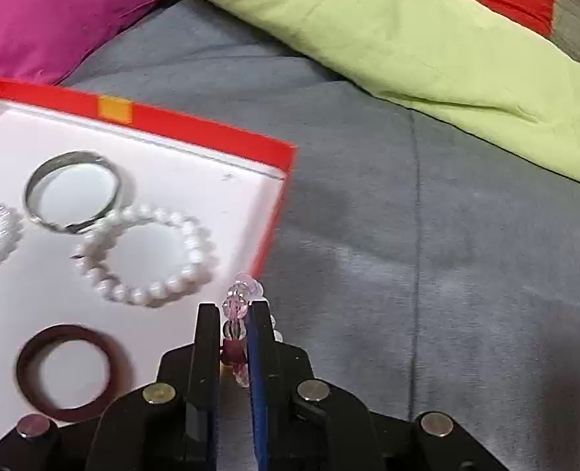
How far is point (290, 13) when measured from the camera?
342 mm

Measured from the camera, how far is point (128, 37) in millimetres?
355

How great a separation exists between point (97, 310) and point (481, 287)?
24.4 cm

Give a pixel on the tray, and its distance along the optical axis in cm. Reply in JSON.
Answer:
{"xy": [122, 109], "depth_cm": 24.5}

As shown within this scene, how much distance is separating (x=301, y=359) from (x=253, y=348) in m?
0.012

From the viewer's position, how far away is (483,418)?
19.7 centimetres

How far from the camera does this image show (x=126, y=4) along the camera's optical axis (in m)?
0.352

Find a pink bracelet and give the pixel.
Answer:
(236, 319)

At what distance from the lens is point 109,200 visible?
0.712 ft

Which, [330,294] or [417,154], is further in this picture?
[417,154]

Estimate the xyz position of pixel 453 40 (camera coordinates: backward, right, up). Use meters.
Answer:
(-0.381, 0.188, 0.208)

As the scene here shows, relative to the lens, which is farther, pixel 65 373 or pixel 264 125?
pixel 264 125

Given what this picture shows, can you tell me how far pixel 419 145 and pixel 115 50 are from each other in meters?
0.309

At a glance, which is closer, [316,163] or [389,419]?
[389,419]

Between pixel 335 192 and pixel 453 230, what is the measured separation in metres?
0.097

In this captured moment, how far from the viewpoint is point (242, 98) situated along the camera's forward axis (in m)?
0.332

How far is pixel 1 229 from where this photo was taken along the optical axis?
0.633ft

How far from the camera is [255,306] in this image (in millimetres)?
117

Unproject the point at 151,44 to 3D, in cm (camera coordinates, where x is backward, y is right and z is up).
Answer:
(-36.0, -13.7, 19.5)
